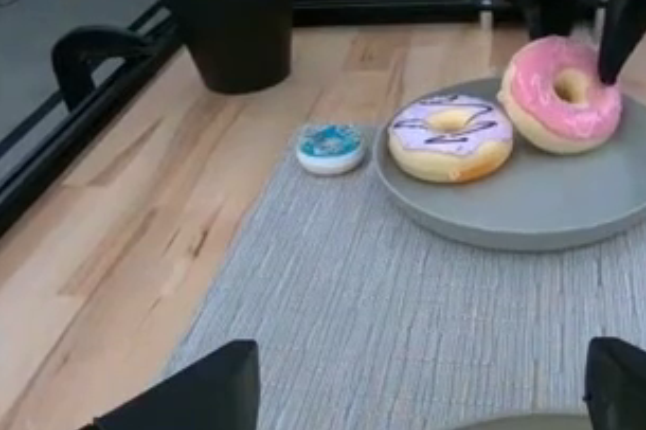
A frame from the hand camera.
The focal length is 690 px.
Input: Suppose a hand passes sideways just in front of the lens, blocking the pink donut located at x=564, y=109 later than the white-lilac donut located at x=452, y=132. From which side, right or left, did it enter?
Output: Left.
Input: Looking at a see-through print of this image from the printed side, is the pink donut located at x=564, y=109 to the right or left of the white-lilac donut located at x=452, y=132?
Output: Right.
